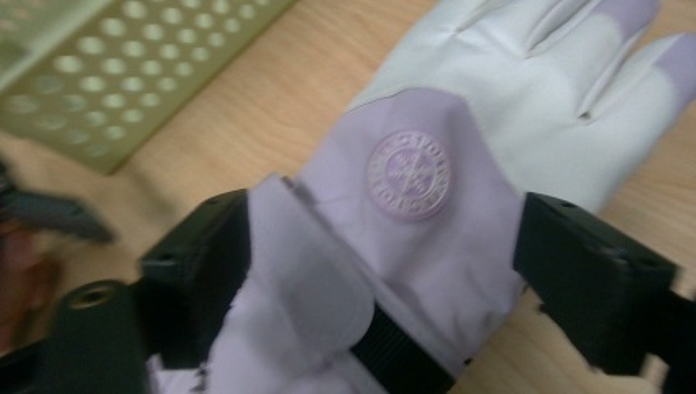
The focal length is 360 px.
For a narrow frame that holds only half the photo, right or left, which half should go in so the glove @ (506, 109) is included?
right
Starting a slow downward pan at the top of the picture, which would a viewer see before the other: the glove or the round lilac badge?
the glove
If objects were handed over in order from the top of the image to the bottom, which of the glove or the round lilac badge would be handed over last?
the round lilac badge
